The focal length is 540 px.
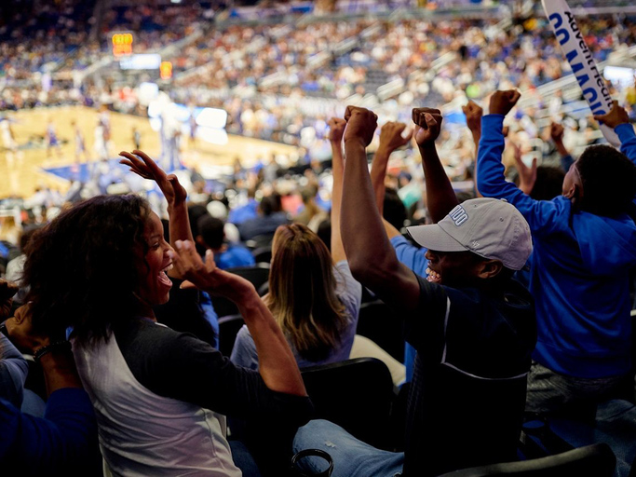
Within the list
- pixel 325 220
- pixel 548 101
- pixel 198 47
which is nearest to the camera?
pixel 325 220

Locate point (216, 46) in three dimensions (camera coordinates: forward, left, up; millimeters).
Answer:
(32526, 6107, 11578)

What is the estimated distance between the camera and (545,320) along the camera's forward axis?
2.23 metres

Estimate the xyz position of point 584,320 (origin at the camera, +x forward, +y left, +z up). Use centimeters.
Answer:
(214, -106, -32)

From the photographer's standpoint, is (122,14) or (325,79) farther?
(122,14)

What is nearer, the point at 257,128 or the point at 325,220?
the point at 325,220

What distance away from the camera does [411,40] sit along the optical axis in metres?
24.9

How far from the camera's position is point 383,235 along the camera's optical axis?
4.36 ft

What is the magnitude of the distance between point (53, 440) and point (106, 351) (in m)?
0.24

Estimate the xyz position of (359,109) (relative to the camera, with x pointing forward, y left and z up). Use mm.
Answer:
(1483, -115, 354)

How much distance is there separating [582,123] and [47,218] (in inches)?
428

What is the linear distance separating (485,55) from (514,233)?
2185 cm

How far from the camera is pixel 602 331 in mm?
2130

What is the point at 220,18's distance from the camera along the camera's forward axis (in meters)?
35.5

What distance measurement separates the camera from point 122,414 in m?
1.34

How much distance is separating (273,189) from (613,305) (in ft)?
24.4

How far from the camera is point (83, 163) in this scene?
17267 mm

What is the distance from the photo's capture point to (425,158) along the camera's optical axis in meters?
1.88

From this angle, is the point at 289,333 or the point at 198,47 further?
the point at 198,47

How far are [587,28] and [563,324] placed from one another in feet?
71.9

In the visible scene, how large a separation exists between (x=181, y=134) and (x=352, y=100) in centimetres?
682

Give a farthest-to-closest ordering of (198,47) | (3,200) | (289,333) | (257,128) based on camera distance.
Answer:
(198,47), (257,128), (3,200), (289,333)

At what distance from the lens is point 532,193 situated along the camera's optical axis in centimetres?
300
